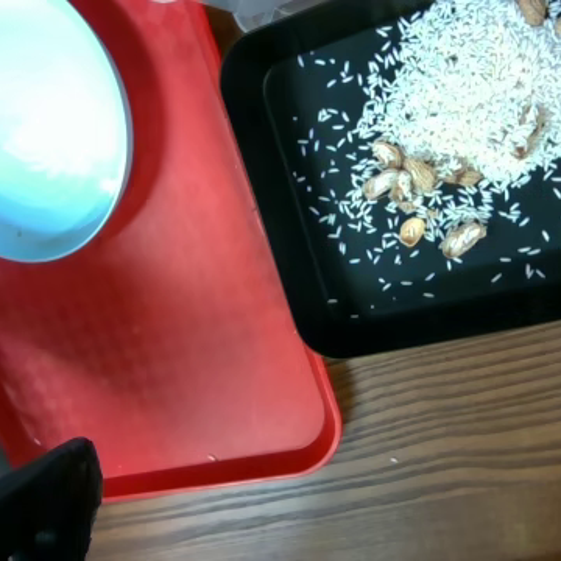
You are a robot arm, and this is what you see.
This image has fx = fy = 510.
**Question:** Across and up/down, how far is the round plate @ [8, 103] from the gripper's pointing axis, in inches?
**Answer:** left by 9.0 inches and up by 1.5 inches

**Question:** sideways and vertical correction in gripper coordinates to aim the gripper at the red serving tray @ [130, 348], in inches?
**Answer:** left by 6.3 inches and down by 5.3 inches

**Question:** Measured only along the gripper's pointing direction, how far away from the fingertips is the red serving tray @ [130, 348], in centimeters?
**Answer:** 25.0 centimeters

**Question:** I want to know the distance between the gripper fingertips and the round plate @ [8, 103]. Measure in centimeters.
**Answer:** 36.7 centimeters

